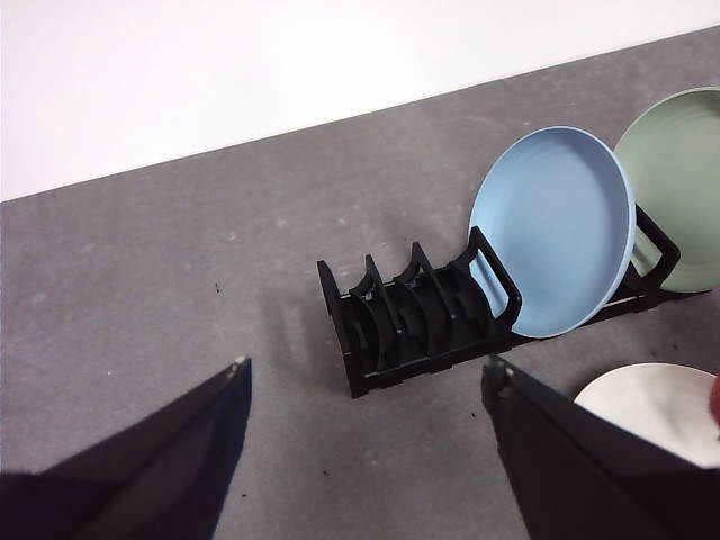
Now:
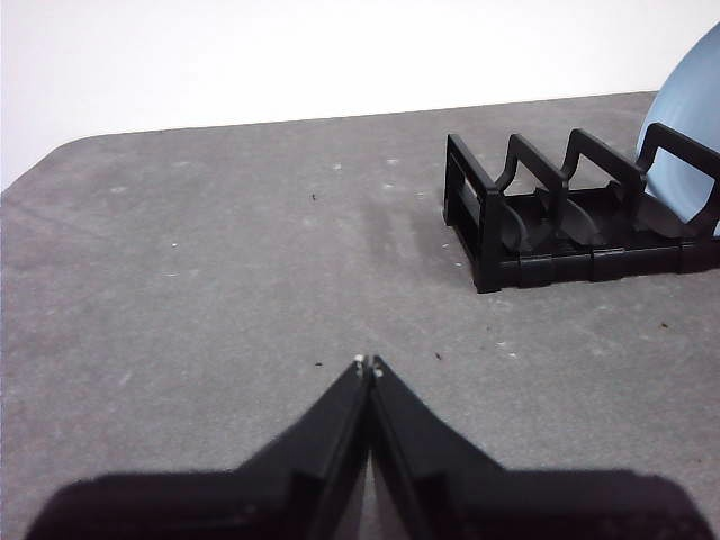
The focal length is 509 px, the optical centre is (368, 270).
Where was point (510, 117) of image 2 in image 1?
[382, 137]
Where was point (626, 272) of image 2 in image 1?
[454, 362]
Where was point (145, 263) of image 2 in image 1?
[91, 401]
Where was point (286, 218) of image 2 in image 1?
[197, 323]
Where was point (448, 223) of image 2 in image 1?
[330, 313]
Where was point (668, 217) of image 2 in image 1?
[485, 308]
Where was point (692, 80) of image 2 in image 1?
[507, 177]
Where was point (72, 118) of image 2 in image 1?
out of view
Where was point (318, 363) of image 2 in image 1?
[244, 495]
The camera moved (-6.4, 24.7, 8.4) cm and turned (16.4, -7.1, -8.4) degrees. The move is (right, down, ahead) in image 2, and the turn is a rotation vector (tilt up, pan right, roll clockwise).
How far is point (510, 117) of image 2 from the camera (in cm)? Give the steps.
Same point in image 1: (382, 137)
Lens distortion: small
Without the rotation = (382, 137) rotated by (-16.4, 7.1, 8.4) degrees = (453, 293)
Shift in y = 293 - 117 = 176 px
Pixels from centre = 293 - 270 = 23 px
Depth = (focal length * move down - pixels from centre * move ahead) / shift = (509 * 24.7 - 23 * 8.4) / 176 = (12572.3 - 193.2) / 176 = 12379.1 / 176 = 70.3 cm
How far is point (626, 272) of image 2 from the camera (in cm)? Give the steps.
Same point in image 1: (454, 362)
Lens distortion: small
Without the rotation = (454, 362) rotated by (-16.4, 7.1, 8.4) degrees = (506, 549)
Shift in y = 549 - 272 = 277 px
Pixels from centre = 549 - 270 = 279 px
Depth = (focal length * move down - pixels from centre * move ahead) / shift = (509 * 24.7 - 279 * 8.4) / 277 = (12572.3 - 2343.6) / 277 = 10228.7 / 277 = 36.9 cm
